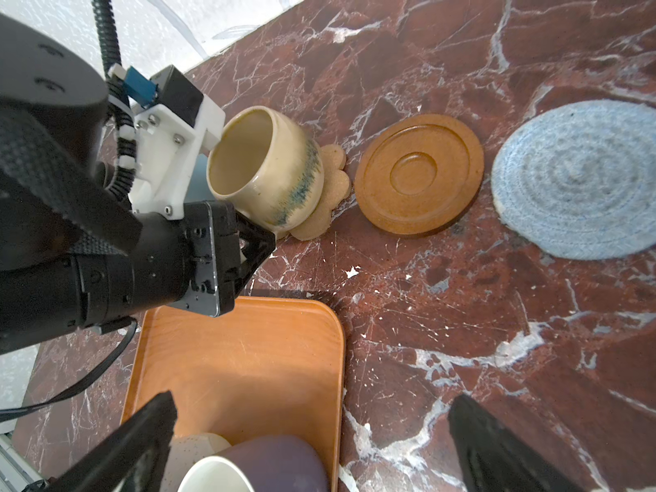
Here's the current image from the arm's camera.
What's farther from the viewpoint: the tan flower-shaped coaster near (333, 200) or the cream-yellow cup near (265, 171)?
the tan flower-shaped coaster

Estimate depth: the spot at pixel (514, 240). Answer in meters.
0.217 meters

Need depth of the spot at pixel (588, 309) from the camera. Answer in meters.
0.189 meters

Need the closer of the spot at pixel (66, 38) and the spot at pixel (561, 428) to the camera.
the spot at pixel (561, 428)

